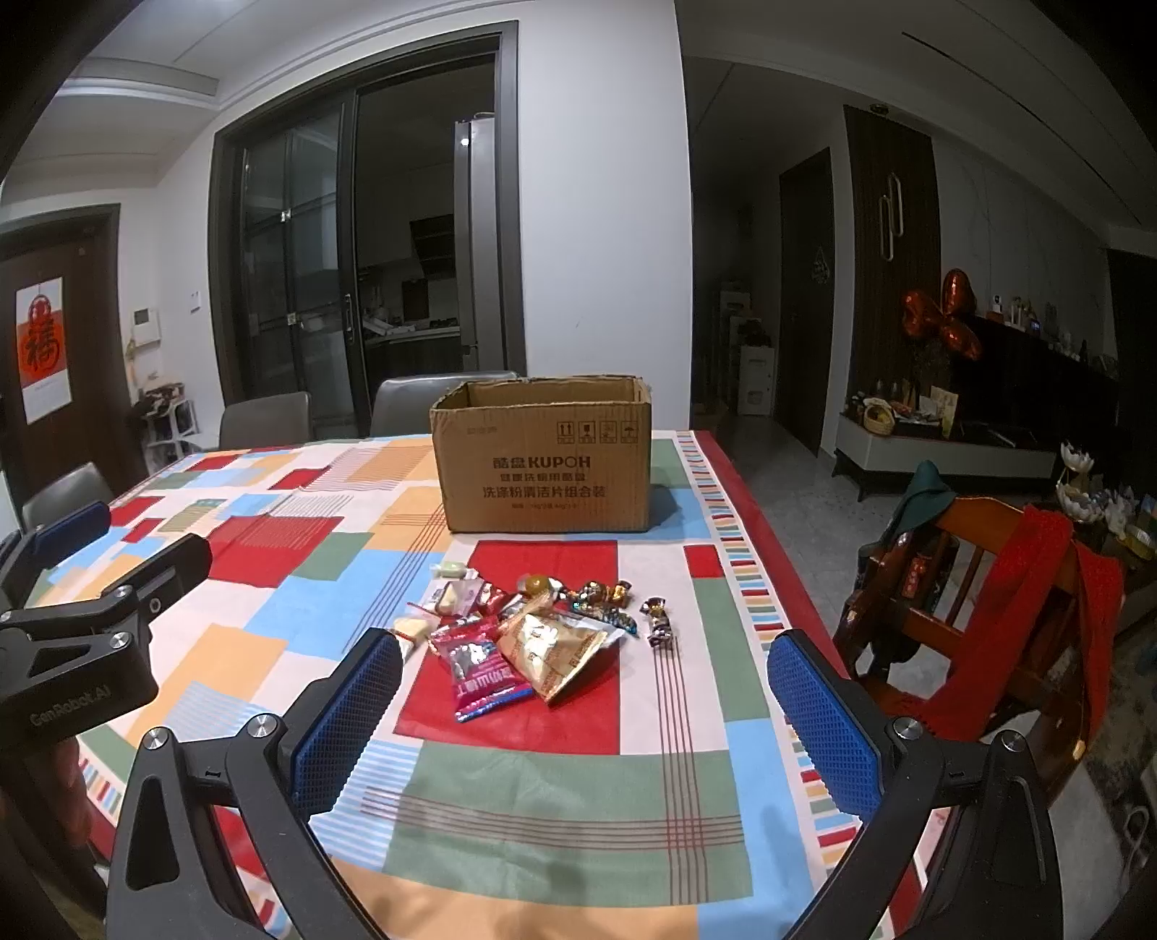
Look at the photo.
In reality, the open cardboard box @ (541,459) is 23.1 cm wide.
The 3D distance between the red packet @ (481,671) and the open cardboard box @ (541,459) comes to 23.7 cm.
The table @ (550,823) appears at a camera distance of 20.8 cm.
Between the open cardboard box @ (541,459) and the red packet @ (481,671), the more distant from the lens is the open cardboard box.
Looking through the camera, the gold packet @ (554,646) is about 31.0 cm away.
